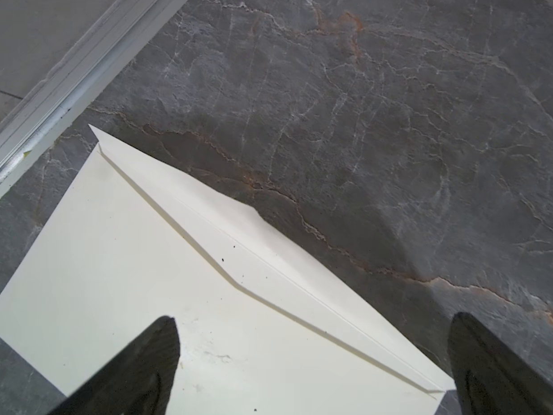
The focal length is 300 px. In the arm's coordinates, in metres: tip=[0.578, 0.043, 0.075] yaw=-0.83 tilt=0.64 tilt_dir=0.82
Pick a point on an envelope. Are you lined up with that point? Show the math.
Envelope: at (163, 282)
Going straight down, the gripper lands at: (317, 293)
Error right in the picture ≈ -0.082 m
Error up in the picture ≈ 0.004 m
Picture right, in the arm's axes = (cos(yaw), sin(yaw)) = (cos(-0.83), sin(-0.83)) = (0.675, -0.738)
Picture up, in the arm's axes = (-sin(yaw), cos(yaw)) = (0.738, 0.675)
Move = error right × picture right + error up × picture up = -0.082 × (0.675, -0.738) + 0.004 × (0.738, 0.675) = (-0.052, 0.063) m
Target = tip + move = (0.578, 0.043) + (-0.052, 0.063) = (0.526, 0.106) m
Length of the move = √((-0.052)² + 0.063²) = 0.082 m
Lined up (within 0.02 m)? 0.082 ≥ 0.02, so no
